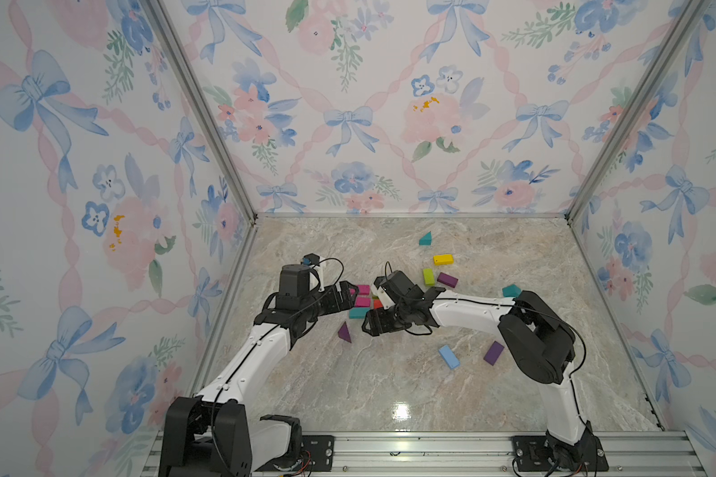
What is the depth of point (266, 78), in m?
0.893
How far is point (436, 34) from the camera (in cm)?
82.1
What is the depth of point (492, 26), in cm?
80.8
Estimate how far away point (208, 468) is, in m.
0.411
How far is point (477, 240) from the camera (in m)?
1.166
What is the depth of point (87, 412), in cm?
59.4
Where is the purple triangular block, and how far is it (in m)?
(344, 332), 0.926 m
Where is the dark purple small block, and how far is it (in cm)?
(451, 281), 105.7 cm
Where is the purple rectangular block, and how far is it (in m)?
(493, 354), 0.904 m
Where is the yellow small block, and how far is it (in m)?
(439, 260), 1.101 m
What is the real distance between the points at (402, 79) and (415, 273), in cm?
56.3
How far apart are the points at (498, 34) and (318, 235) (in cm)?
78.7
